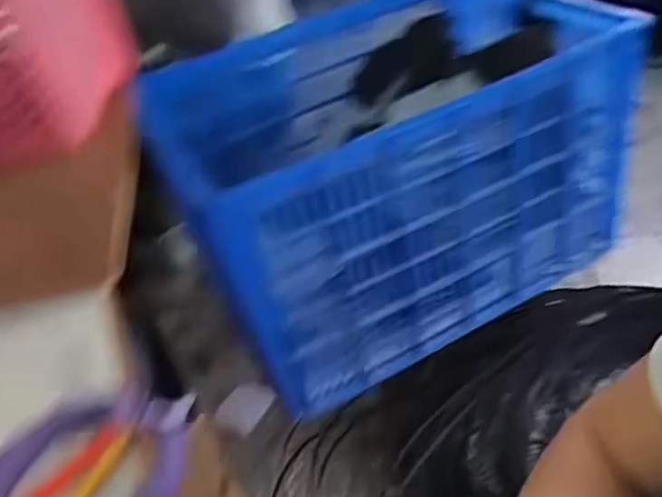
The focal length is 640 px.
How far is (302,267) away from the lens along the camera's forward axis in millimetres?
837

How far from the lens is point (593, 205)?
1.015m

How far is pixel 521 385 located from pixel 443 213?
0.527 metres

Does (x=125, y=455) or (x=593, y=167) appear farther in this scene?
(x=593, y=167)

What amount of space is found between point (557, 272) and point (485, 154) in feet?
1.068

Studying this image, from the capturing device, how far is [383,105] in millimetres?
1129

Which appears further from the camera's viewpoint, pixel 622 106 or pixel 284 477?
pixel 284 477

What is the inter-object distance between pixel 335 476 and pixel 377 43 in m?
0.806

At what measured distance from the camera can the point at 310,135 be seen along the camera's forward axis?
4.067ft

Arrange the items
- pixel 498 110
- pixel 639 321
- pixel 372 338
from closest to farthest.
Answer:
pixel 498 110 < pixel 372 338 < pixel 639 321

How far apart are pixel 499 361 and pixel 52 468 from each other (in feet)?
3.288

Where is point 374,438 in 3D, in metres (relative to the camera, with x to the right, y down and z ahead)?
(0.079, 0.344, 1.150)

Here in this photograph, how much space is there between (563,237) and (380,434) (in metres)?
0.476

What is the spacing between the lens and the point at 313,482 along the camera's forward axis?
1.145 m

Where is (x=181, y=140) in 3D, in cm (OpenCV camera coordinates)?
(-24.4, -17.6, 107.0)

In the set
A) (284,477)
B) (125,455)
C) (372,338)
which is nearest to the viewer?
(125,455)

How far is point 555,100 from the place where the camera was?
2.840 feet

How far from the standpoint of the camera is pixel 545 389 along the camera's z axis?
122.6cm

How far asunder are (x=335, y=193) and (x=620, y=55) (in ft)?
1.655

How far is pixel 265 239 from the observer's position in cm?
81.2

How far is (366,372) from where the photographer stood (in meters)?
0.944

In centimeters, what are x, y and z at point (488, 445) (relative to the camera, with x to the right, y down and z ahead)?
(29.4, 36.7, 117.1)

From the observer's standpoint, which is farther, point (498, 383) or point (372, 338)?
point (498, 383)
